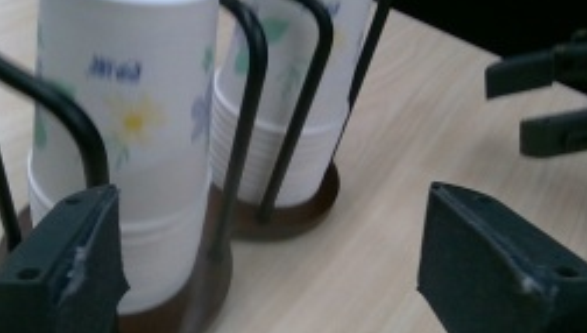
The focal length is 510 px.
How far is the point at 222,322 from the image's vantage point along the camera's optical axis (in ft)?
0.743

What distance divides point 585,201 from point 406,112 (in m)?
0.140

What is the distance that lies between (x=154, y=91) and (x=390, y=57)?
378 millimetres

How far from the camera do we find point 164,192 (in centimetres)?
17.1

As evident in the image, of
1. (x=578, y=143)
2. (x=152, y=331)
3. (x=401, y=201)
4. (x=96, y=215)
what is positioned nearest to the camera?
(x=96, y=215)

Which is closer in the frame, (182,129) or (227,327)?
(182,129)

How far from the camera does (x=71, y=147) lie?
0.152 meters

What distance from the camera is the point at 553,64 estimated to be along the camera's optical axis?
33.7cm

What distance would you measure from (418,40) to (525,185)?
0.212m

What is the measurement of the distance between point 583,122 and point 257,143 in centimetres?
16.8

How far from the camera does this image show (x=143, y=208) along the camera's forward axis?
6.68 inches

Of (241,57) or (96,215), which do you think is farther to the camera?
(241,57)

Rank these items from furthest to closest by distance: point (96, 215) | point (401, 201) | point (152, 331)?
point (401, 201)
point (152, 331)
point (96, 215)

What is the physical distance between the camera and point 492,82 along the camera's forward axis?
343 millimetres

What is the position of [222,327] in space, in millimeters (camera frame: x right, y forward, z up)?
(-33, 224, -73)

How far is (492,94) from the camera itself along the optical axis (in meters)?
0.347

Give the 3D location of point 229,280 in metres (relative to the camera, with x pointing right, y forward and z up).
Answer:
(-0.031, 0.234, -0.054)

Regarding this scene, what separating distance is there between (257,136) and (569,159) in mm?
299

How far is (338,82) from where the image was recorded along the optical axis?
24.1cm

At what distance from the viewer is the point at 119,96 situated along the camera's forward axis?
0.469 feet

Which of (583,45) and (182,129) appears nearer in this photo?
(182,129)

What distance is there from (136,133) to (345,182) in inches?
7.75

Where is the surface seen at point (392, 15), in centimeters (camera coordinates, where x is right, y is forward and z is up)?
(10.5, 57.8, 16.5)
